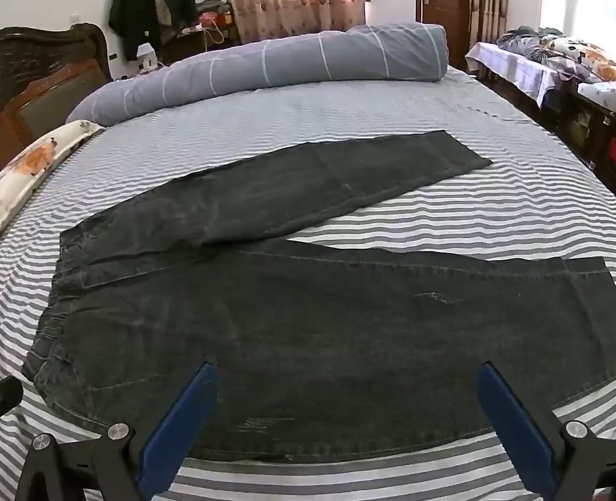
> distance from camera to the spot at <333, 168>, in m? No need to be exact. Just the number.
0.50
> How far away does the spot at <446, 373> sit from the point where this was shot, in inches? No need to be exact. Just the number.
9
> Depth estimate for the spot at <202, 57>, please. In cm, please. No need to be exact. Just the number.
99
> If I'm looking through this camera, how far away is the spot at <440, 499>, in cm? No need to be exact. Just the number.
17
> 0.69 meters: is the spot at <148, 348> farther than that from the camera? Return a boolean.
false
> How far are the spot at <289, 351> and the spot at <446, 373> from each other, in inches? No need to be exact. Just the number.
6
